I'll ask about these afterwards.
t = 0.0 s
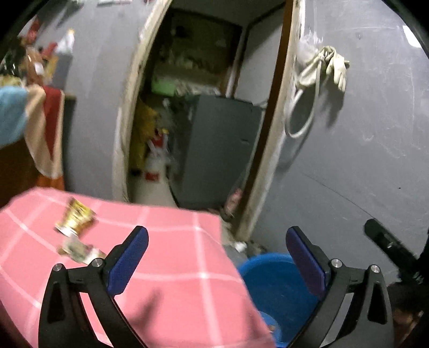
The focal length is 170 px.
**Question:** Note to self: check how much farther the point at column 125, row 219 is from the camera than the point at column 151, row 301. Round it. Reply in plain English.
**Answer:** 0.13 m, approximately.

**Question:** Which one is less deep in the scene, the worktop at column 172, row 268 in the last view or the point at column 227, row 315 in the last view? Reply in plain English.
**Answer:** The point at column 227, row 315 in the last view is nearer the lens.

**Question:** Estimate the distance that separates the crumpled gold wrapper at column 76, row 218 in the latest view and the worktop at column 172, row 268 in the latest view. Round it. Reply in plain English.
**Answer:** Somewhere around 0.19 m.

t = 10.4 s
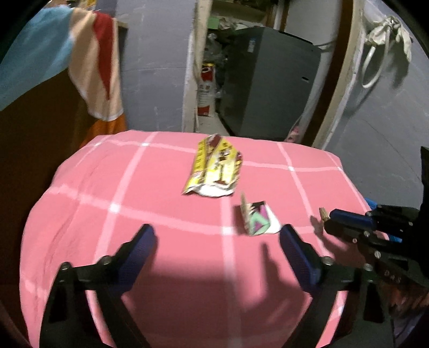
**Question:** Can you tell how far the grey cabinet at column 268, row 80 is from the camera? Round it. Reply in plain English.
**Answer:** Approximately 0.82 m.

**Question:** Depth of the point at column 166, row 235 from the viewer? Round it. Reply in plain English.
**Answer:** About 0.13 m.

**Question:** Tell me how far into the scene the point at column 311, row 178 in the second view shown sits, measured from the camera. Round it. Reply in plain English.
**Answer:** Around 0.22 m.

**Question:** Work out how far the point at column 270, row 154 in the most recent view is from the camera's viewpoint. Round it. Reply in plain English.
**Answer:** The point at column 270, row 154 in the most recent view sits about 0.25 m away.

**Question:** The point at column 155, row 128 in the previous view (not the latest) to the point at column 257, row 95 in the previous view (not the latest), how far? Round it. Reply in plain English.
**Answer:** That's roughly 0.99 m.

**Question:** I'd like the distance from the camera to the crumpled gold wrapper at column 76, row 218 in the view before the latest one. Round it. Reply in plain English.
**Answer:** 0.20 m, roughly.

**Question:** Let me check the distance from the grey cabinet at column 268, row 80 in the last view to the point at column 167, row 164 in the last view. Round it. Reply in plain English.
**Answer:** The distance is about 0.94 m.

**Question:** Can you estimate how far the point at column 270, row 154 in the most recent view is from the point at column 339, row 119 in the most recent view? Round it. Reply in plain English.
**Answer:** My estimate is 0.75 m.

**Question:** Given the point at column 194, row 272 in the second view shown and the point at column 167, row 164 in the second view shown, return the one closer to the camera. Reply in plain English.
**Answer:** The point at column 194, row 272 in the second view shown is closer to the camera.

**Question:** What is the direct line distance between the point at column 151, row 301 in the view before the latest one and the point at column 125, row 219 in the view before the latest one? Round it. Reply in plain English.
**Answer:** Roughly 0.18 m in a straight line.

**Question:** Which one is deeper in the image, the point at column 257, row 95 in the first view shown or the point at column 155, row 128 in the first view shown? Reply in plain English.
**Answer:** It's the point at column 155, row 128 in the first view shown.

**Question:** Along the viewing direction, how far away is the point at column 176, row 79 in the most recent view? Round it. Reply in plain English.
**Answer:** About 0.46 m from the camera.

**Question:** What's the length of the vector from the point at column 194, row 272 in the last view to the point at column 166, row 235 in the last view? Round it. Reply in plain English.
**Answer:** It's about 0.04 m.

